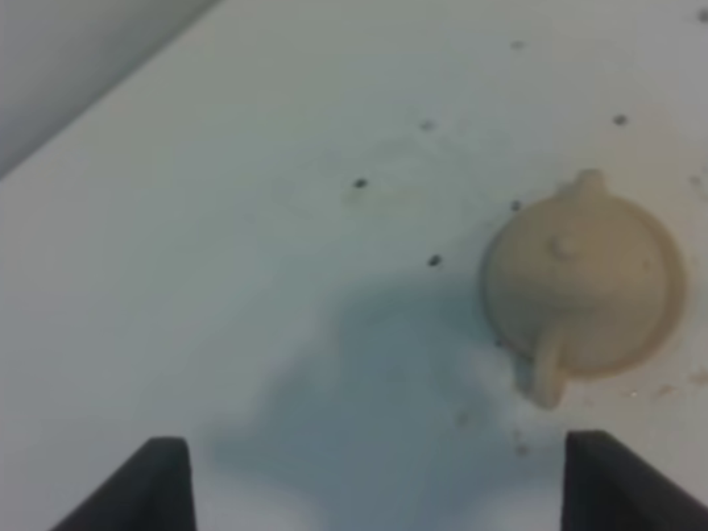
Operator: Where along the depth axis is the spot at pixel (538, 364), counting from the camera (m)? Number only.
Robot: 0.420
Operator: Who's closer to the camera, the spot at pixel (157, 247) or the spot at pixel (700, 177)?
Robot: spot at pixel (700, 177)
Operator: Please identify which of the spot at pixel (45, 11) and the spot at pixel (311, 459) is nearest the camera.
Robot: spot at pixel (311, 459)
Operator: need distance the spot at pixel (45, 11) to the spot at pixel (426, 162)
Give it in m. Number only.
Robot: 0.299
Operator: How far off is the spot at pixel (234, 186) from whoever took this picture (m)? Number only.
Robot: 0.528
Operator: Can you tell how far the spot at pixel (426, 162) is from the camera (m)? Number only.
Robot: 0.489
Operator: What's the length of the vector from the spot at pixel (234, 186) to the spot at pixel (538, 364) (m)? Number only.
Robot: 0.230
